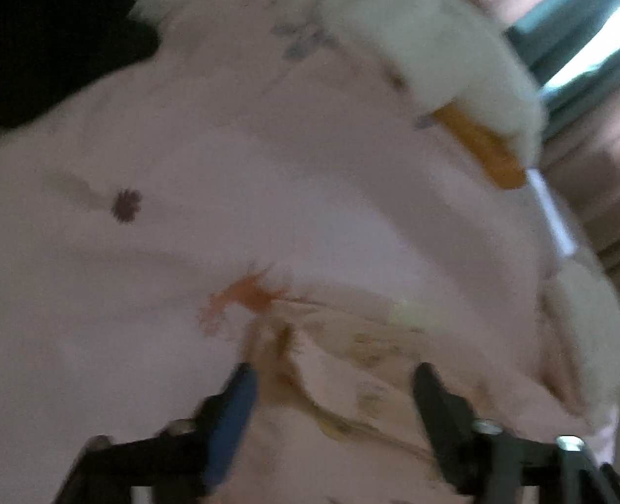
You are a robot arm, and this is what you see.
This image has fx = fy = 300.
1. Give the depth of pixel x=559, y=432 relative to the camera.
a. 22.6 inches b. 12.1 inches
b
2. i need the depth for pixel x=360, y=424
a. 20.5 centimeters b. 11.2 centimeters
a
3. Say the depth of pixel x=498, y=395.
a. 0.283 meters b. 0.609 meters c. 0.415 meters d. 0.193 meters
a
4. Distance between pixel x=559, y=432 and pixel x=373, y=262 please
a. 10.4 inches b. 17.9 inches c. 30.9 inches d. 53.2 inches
b
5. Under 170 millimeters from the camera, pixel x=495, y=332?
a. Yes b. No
b
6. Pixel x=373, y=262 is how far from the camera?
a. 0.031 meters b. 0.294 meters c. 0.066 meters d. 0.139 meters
b
